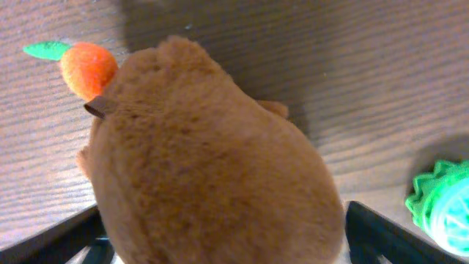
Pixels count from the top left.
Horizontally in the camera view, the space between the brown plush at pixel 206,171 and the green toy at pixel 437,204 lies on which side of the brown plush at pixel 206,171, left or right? right
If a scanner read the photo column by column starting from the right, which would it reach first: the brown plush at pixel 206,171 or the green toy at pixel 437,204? the green toy
